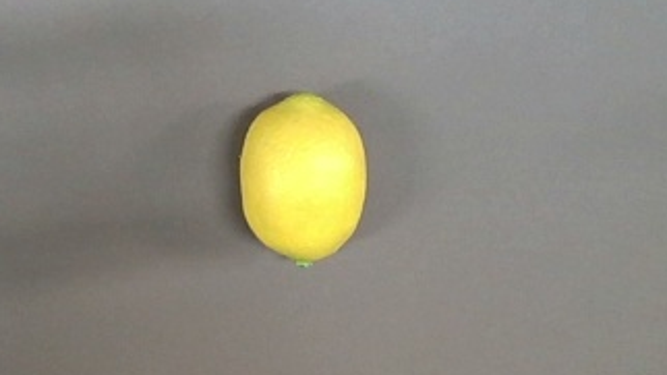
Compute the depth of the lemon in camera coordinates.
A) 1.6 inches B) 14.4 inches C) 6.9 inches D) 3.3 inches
B
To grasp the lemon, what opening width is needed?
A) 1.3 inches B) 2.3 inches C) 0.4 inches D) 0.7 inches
B
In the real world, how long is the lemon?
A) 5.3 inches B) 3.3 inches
B
